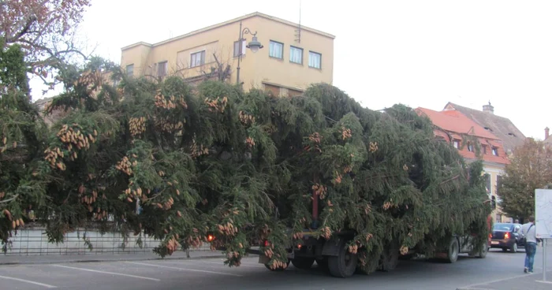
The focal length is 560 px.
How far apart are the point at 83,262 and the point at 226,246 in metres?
8.75

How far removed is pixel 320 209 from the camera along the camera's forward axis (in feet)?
39.8

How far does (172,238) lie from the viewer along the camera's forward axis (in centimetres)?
855

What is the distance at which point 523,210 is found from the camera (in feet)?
147

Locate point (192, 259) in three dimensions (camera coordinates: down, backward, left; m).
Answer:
(3.88, -19.00, 2.81)

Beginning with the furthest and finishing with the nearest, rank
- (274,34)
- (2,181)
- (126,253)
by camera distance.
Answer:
(274,34) > (126,253) > (2,181)

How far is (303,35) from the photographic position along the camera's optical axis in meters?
34.2

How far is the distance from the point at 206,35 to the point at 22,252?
19687 mm

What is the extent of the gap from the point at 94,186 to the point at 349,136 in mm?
5122

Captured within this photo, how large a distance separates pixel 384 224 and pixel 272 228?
333cm

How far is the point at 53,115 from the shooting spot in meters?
8.58

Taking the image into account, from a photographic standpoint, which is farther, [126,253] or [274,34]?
[274,34]

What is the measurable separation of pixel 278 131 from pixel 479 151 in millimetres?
7748

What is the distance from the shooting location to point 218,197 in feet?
32.1

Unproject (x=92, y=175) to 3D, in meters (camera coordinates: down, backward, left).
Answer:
(0.45, -8.29, 2.70)

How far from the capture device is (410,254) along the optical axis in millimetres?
16078

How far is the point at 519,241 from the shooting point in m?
28.1

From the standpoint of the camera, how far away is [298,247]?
1218 centimetres

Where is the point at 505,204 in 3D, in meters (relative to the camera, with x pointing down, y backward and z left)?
(4.82, -45.53, -18.56)

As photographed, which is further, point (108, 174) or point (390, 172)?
point (390, 172)

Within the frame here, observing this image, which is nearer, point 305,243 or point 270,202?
point 270,202

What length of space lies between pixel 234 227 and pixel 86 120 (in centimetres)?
300

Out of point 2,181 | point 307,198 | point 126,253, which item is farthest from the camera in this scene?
point 126,253
